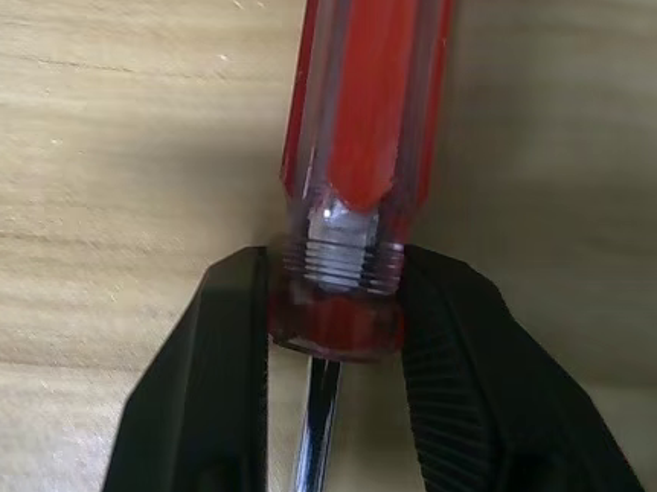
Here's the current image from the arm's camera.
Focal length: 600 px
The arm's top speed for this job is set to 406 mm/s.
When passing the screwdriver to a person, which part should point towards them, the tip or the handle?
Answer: Handle
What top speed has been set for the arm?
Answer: The arm's top speed is set to 406 mm/s.
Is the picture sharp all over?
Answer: No, the picture looks somewhat soft and blurry.
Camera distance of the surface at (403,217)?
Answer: Around 8.7 cm.
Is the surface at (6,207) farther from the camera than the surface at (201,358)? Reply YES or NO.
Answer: YES.
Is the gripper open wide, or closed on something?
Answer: The gripper looks closed on the red handle, with a jaw on each side.
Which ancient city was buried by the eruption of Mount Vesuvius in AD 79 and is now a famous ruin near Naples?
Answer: Pompeii was buried by that eruption.
